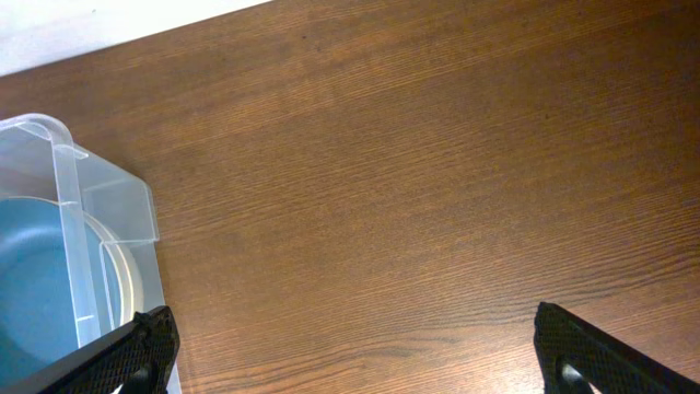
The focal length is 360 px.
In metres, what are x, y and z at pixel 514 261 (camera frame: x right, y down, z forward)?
(0.171, 0.067, 0.360)

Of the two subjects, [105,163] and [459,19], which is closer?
[105,163]

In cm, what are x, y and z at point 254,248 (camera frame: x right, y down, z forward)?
(-9.7, 5.6, 37.3)

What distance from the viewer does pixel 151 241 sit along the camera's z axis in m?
0.37

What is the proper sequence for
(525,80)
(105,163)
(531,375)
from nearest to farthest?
1. (105,163)
2. (531,375)
3. (525,80)

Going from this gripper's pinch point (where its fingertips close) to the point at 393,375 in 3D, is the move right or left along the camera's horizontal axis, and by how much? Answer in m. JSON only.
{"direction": "right", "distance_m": 0.046}

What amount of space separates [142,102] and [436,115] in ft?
1.10

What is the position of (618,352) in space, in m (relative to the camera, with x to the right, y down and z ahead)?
(0.051, 0.030, 0.066)

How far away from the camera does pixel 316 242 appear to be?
0.37 metres

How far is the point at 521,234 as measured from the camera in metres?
0.36

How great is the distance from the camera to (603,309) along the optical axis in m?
0.35

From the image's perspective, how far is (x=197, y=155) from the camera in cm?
39.2

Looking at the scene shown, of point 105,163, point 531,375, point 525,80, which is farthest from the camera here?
point 525,80

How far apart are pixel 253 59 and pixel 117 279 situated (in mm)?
268

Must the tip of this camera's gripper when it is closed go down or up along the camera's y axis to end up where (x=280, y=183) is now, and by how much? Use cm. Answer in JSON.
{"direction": "up", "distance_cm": 4.8}

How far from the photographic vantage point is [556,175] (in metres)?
0.37

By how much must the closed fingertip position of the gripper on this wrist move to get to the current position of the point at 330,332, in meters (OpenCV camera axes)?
(-0.016, 0.102, 0.261)

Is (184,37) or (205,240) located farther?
(184,37)

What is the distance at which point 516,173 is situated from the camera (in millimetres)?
374

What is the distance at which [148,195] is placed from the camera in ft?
1.24

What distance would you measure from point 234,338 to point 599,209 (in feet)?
1.31

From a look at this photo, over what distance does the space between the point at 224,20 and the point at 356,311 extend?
36.5 centimetres

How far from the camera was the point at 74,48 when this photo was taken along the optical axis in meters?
0.41

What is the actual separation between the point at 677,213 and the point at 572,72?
18.1 cm

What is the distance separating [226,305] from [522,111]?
377mm

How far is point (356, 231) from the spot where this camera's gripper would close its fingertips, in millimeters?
277
